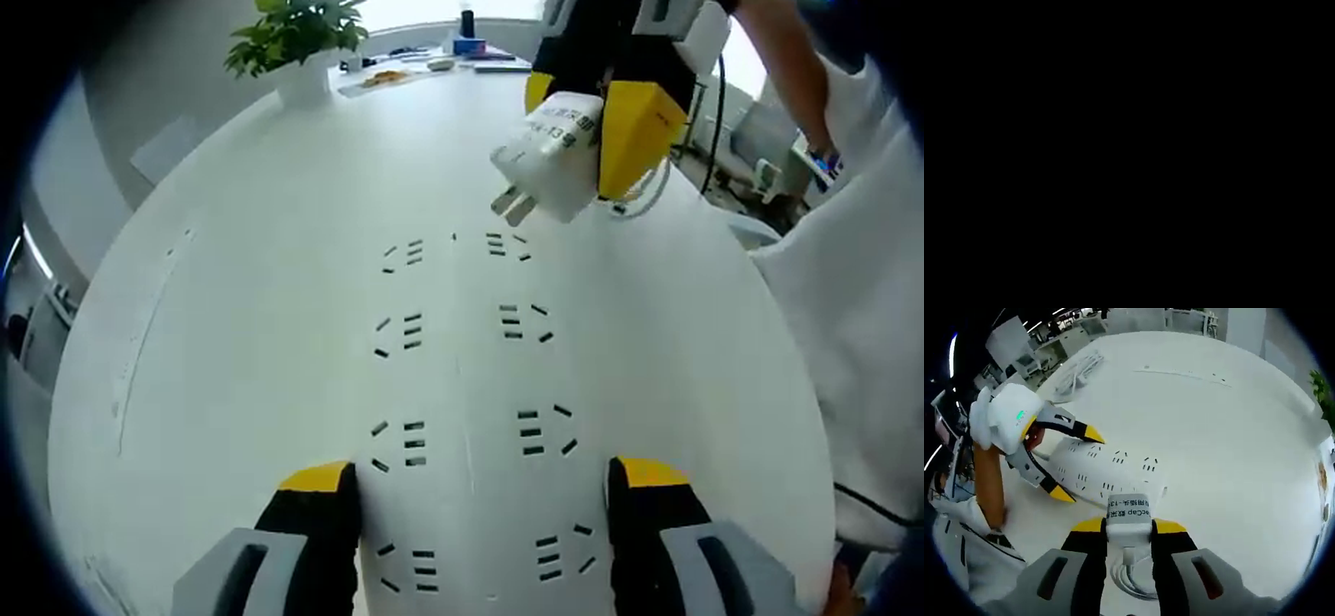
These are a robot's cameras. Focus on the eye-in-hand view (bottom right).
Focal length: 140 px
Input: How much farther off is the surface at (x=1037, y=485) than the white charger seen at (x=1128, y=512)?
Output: 2.2 in
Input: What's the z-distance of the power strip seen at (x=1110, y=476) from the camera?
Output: 7.2 in
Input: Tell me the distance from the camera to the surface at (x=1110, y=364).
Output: 15.1 in
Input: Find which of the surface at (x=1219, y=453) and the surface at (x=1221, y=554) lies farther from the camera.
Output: The surface at (x=1219, y=453)
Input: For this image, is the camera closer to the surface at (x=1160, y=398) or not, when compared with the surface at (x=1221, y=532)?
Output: No
